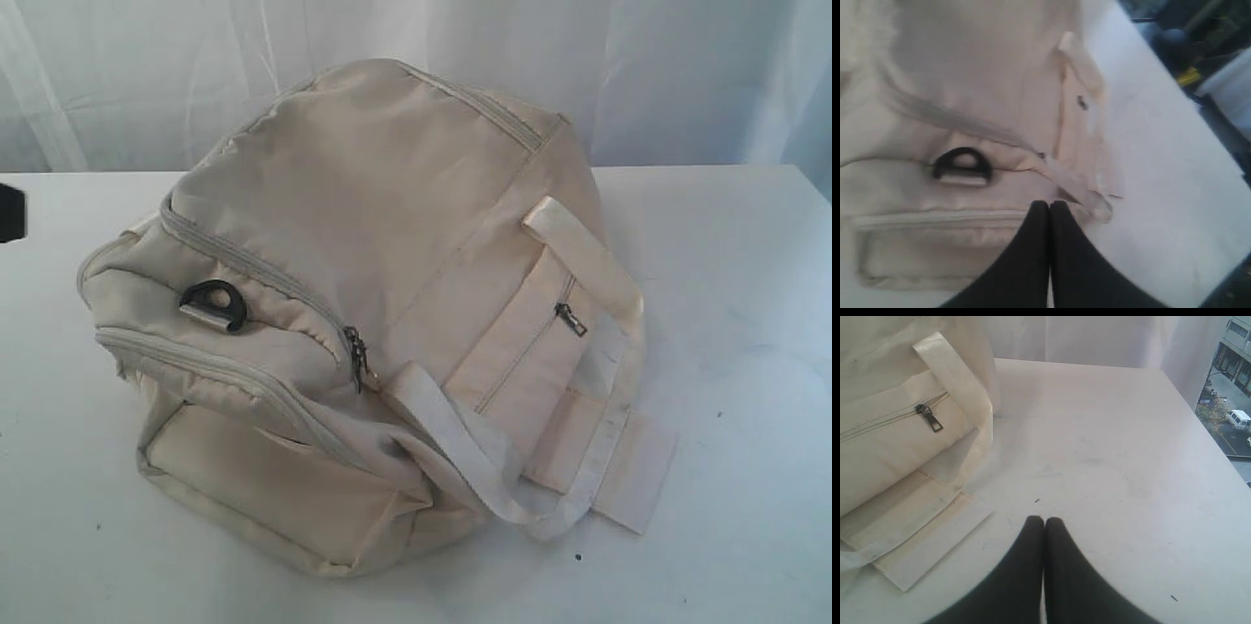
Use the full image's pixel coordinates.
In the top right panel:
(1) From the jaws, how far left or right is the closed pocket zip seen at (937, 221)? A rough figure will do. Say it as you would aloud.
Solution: Nine centimetres left
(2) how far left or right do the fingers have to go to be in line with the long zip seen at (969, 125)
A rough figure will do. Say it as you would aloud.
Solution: Seven centimetres left
